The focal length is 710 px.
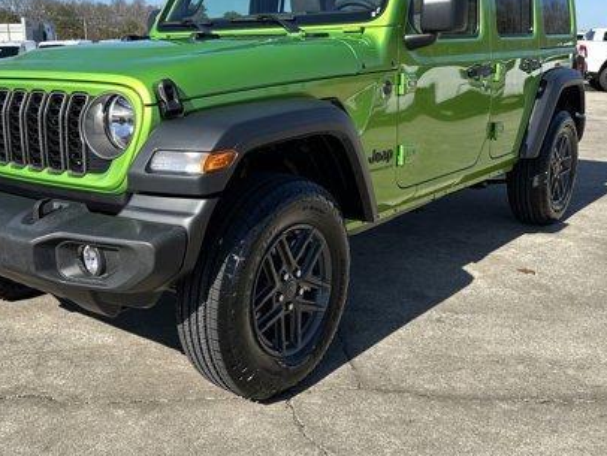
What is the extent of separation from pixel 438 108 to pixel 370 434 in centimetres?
190

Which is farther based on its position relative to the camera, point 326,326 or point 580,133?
point 580,133

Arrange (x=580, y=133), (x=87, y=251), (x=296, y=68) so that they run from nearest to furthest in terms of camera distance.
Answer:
(x=87, y=251) → (x=296, y=68) → (x=580, y=133)

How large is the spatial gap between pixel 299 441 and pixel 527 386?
3.45 ft

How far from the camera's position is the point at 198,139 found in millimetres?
2352

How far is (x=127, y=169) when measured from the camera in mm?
2414

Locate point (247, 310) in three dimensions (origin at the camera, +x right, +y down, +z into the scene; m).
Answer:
(-0.21, 0.31, 2.63)

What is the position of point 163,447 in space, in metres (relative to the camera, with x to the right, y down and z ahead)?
(-0.50, 0.79, 2.52)

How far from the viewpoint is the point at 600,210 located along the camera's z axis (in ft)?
20.6

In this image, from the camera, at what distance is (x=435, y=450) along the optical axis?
257 centimetres

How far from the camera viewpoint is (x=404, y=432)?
2674 millimetres

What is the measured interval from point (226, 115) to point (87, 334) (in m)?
1.54

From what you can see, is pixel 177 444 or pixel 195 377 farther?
pixel 195 377

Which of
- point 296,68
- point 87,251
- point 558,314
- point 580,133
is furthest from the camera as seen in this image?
point 580,133

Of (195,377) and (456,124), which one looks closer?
(195,377)

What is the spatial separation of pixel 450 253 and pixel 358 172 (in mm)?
1982

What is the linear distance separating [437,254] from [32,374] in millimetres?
2803

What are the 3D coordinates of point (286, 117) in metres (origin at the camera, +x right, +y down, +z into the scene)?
(-0.07, -0.42, 2.65)

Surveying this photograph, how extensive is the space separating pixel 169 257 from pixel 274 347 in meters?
0.76

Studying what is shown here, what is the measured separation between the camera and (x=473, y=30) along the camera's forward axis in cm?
415

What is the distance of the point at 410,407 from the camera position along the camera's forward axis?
2.86 meters

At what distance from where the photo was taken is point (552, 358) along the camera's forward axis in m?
3.33

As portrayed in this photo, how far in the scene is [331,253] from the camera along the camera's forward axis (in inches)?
119
